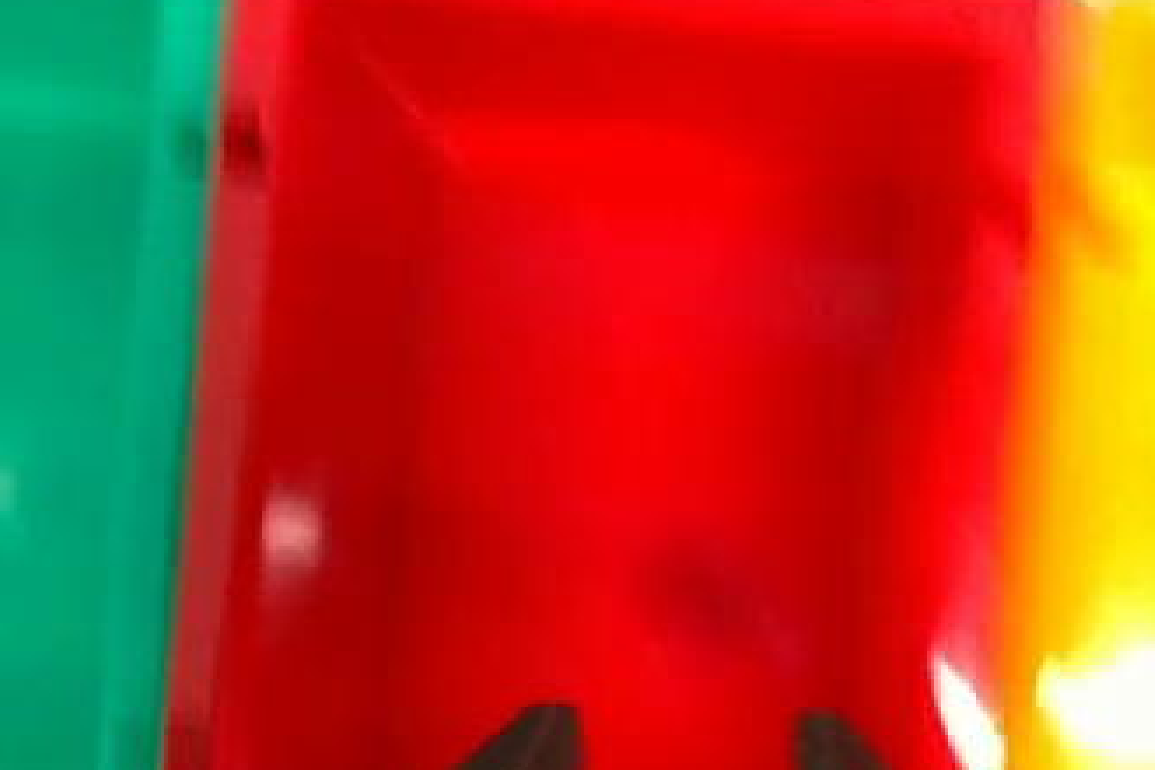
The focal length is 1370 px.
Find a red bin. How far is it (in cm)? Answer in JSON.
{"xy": [610, 323], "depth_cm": 27.3}
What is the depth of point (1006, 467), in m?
0.198
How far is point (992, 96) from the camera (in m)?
0.200
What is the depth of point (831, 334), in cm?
26.9
